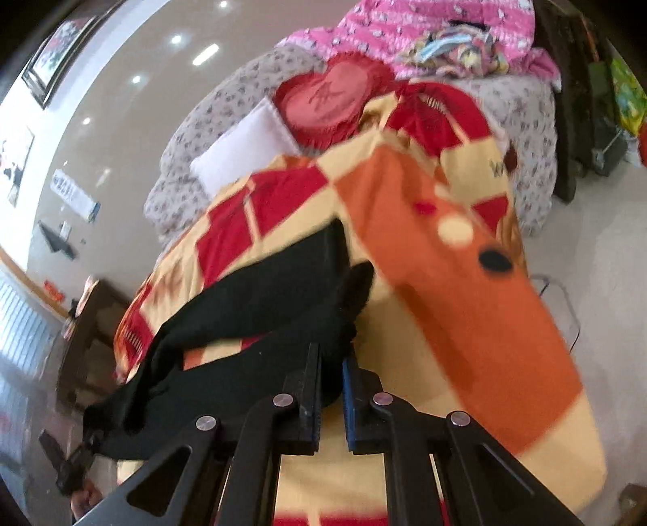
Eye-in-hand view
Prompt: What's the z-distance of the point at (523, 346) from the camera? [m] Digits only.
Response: 0.115

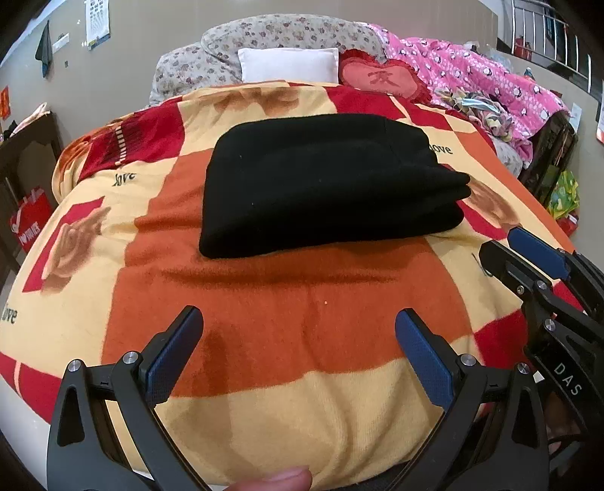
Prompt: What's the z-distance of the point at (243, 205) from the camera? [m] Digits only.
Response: 0.129

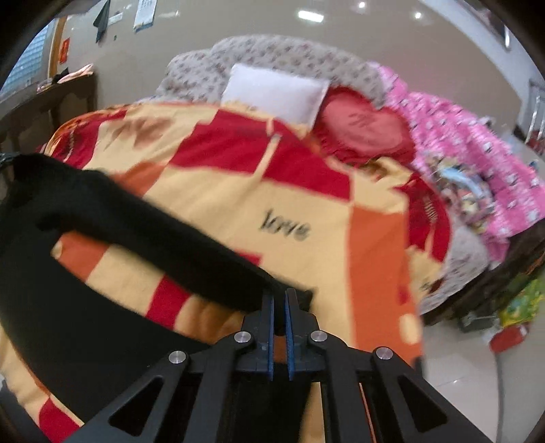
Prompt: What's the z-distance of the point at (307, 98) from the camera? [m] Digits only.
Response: 0.668

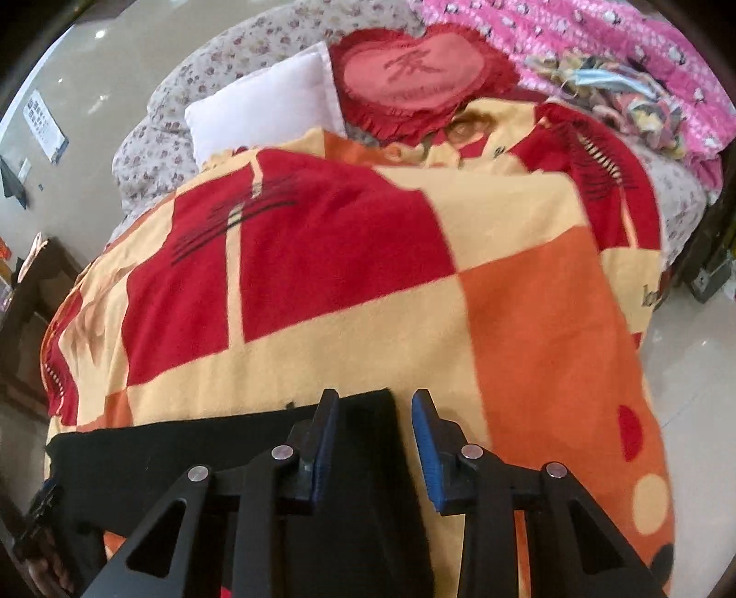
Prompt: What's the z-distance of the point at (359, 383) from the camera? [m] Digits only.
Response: 0.142

